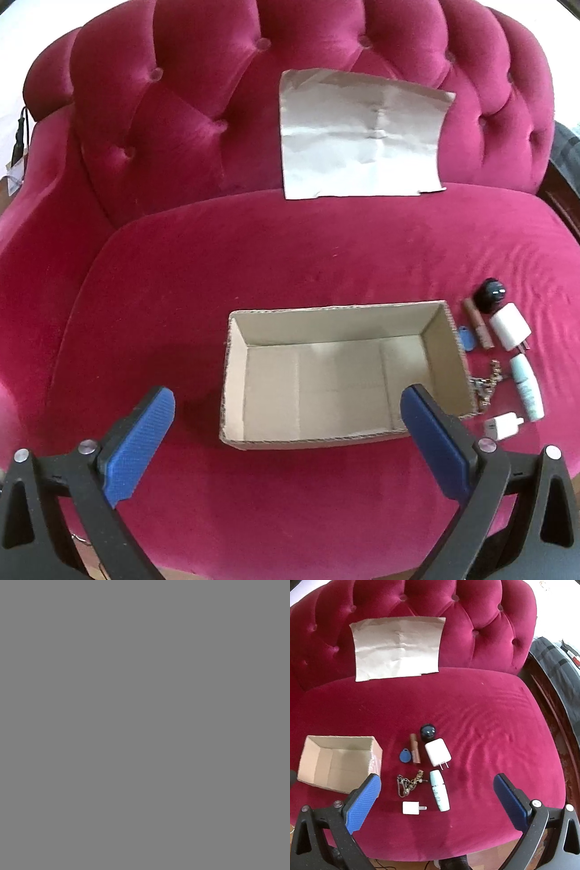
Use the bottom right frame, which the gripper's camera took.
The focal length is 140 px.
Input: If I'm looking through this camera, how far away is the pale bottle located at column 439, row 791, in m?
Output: Around 0.255 meters.
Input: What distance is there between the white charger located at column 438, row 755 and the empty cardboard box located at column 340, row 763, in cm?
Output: Roughly 25.4 centimeters.
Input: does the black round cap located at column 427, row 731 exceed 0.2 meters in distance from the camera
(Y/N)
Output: Y
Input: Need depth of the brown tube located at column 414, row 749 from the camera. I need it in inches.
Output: That's 12.1 inches.
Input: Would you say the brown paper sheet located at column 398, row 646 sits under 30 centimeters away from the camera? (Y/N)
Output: N
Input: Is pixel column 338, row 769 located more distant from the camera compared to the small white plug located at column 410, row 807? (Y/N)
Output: Y
